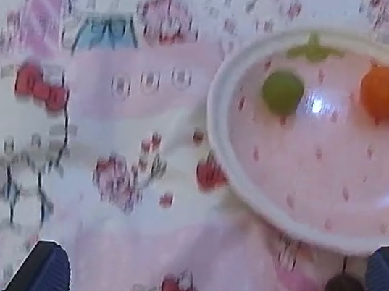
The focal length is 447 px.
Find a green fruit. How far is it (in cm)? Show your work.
Location: (281, 89)
Opposite edges: (270, 111), (293, 72)
Span in pixels = √((293 − 270)² + (111 − 72)²) = 45 px
Real span ≈ 3.4 cm
Distance = focal length × real span / span in pixels = 447 × 3.4 / 45 = 33.8 cm
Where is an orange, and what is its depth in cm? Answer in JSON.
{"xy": [388, 92], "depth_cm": 31.6}
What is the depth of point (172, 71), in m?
0.33
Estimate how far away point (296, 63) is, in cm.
35.3
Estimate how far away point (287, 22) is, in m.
0.37
